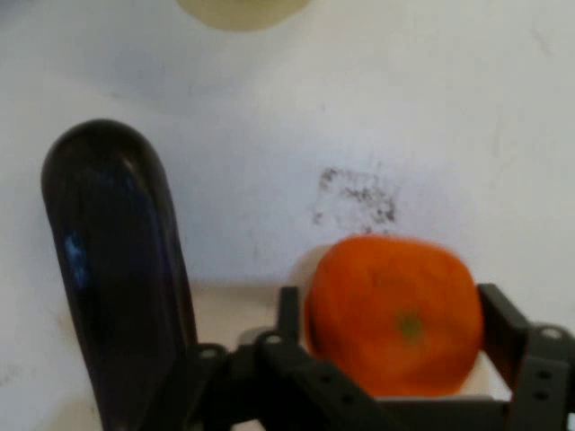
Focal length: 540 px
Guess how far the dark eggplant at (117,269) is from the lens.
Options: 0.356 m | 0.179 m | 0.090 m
0.179 m
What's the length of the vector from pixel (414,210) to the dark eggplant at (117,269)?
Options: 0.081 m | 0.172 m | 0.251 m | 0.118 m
0.118 m
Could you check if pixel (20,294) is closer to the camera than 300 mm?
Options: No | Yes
Yes
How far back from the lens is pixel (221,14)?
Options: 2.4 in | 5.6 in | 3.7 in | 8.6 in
8.6 in
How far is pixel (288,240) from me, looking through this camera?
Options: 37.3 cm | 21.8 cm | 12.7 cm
21.8 cm
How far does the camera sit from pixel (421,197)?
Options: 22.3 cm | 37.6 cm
22.3 cm
